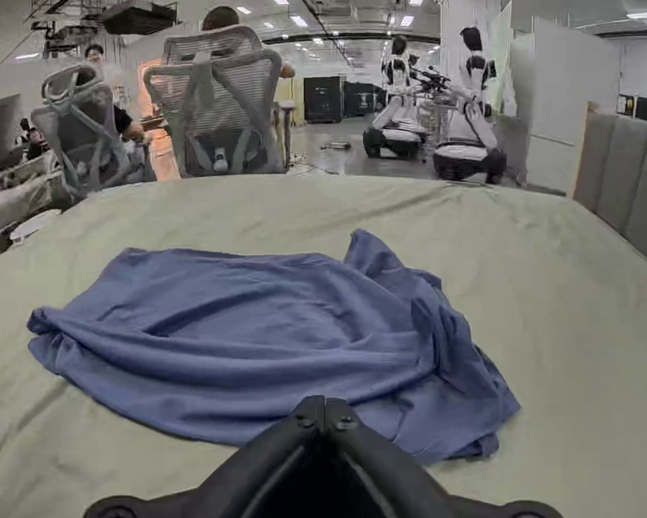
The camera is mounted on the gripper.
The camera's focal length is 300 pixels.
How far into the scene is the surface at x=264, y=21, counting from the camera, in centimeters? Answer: 612.7 cm
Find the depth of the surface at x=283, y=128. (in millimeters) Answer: 1362 mm
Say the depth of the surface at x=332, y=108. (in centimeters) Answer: 704.8 cm
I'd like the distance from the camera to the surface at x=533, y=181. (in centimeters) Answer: 242.9 cm
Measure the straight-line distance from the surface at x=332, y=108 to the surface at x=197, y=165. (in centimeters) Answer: 688.7 cm
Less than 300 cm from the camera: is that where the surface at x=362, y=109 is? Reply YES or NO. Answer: NO
